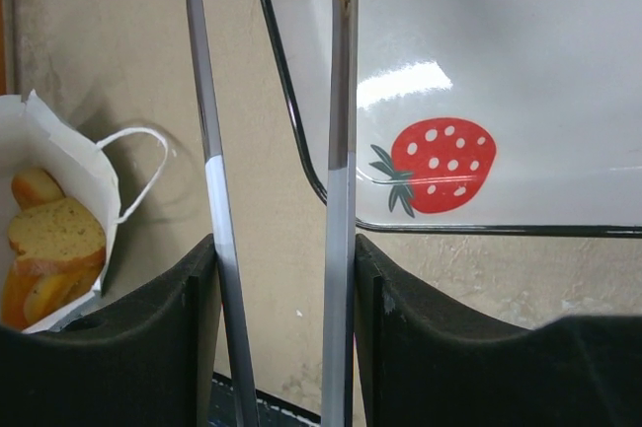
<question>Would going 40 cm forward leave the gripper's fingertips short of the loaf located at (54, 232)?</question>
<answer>No.</answer>
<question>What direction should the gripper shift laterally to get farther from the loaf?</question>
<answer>right</answer>
